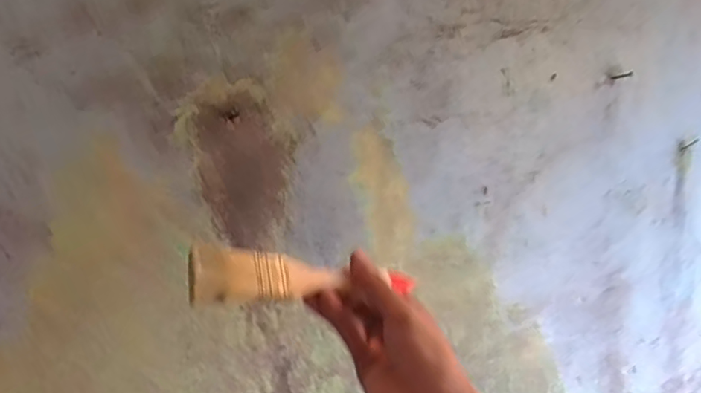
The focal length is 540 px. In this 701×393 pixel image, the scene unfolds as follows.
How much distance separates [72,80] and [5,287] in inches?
7.76

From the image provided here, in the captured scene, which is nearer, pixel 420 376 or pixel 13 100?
pixel 420 376

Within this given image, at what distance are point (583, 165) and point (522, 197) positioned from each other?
10.1 centimetres

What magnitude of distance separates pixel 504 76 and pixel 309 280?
1.505 feet

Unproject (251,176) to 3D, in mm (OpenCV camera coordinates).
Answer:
(-106, -21, 572)

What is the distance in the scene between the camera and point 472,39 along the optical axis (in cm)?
67.7

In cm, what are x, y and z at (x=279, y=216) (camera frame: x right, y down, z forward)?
(-7.9, 2.2, 59.4)

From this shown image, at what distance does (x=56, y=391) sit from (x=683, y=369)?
3.257ft

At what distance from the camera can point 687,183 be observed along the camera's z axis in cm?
92.9

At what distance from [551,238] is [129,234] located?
0.574 metres

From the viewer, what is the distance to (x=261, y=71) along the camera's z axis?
1.833 feet

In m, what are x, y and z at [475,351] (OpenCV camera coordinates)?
(0.175, 0.219, 0.766)

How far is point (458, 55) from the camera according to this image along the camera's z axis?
673 mm

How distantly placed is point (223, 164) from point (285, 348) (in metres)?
0.226

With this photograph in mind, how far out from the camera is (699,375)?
3.265ft

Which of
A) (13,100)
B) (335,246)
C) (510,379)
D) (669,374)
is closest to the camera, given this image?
(13,100)

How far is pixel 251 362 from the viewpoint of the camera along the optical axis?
23.61 inches

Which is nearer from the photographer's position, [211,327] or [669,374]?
[211,327]

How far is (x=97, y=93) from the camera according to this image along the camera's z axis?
1.595 ft

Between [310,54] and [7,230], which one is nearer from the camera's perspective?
[7,230]

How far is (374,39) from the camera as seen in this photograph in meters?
0.612

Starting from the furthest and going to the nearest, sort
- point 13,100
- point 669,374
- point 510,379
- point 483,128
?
point 669,374 → point 510,379 → point 483,128 → point 13,100

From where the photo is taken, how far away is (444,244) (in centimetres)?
71.3
